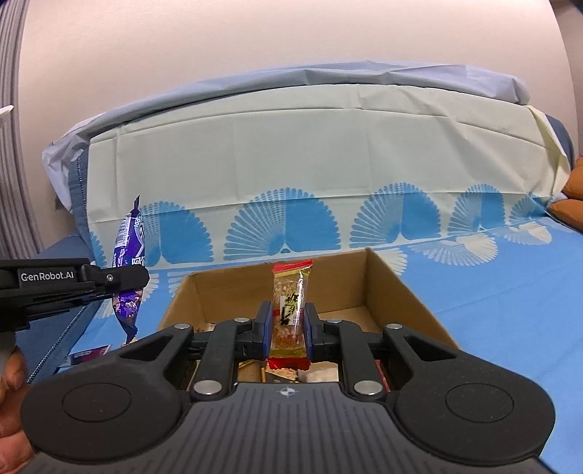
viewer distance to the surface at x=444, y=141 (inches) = 25
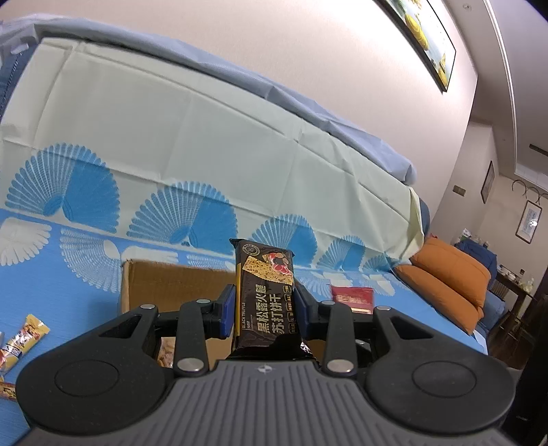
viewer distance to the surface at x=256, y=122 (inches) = 24
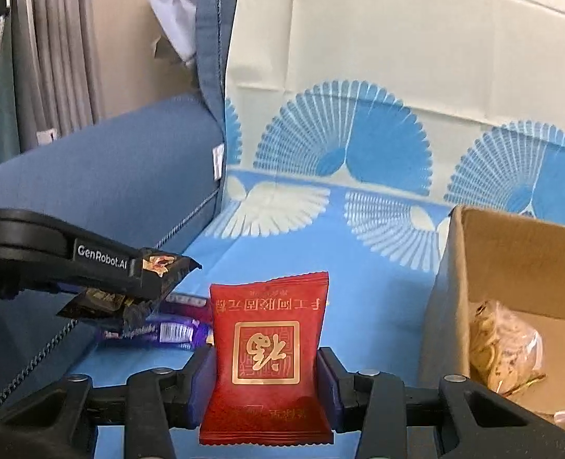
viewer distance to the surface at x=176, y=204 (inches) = 20
